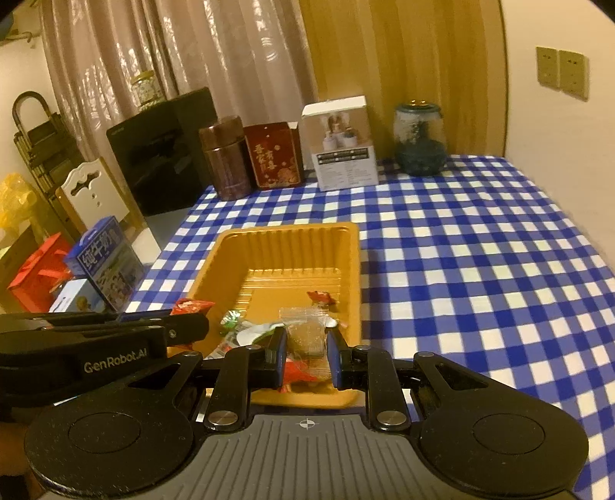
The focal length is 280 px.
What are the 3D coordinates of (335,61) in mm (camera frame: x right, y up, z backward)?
(67, 472, -540)

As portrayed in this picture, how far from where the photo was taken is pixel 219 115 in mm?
1430

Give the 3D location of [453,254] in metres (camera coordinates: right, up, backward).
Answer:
(0.224, 0.018, -0.397)

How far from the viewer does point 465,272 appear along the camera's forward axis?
1.205ft

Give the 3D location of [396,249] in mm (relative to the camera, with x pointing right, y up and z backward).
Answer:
(140, 26, -434)

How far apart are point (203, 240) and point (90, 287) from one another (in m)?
0.50

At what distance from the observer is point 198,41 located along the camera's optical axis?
111.8cm

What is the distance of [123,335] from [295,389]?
23.1cm

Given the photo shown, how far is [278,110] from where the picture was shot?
1.40 m

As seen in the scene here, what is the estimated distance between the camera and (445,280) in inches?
14.33

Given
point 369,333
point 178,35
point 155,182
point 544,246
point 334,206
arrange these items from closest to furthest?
point 369,333
point 544,246
point 334,206
point 155,182
point 178,35

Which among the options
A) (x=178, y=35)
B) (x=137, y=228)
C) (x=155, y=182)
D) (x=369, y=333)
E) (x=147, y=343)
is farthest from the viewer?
(x=137, y=228)

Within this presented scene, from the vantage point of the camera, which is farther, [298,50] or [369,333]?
[298,50]

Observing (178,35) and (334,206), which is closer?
(334,206)

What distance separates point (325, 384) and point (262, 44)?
5.026ft

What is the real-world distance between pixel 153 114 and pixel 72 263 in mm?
526

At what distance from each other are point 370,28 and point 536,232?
55.1 cm

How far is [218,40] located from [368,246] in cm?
144.2

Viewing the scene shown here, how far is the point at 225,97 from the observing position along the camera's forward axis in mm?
1346

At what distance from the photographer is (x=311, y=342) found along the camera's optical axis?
0.14 metres

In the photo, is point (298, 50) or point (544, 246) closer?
point (544, 246)

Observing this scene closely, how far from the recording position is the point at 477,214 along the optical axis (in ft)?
1.50

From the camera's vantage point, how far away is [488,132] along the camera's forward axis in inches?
23.46
